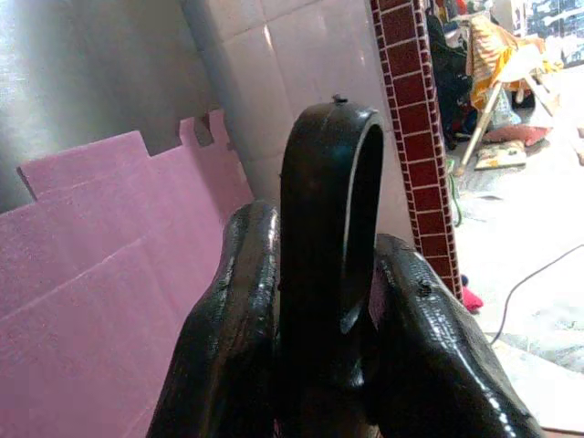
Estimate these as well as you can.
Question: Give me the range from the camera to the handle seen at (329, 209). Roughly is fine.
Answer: Approximately 60 mm

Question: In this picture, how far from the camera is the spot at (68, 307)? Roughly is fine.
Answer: Approximately 363 mm

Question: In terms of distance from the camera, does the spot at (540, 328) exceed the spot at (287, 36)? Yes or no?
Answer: Yes

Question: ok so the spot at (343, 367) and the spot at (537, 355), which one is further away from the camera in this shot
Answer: The spot at (537, 355)

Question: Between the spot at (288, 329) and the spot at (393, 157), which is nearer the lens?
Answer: The spot at (288, 329)

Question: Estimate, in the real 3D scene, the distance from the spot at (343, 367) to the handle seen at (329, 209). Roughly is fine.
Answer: Approximately 27 mm

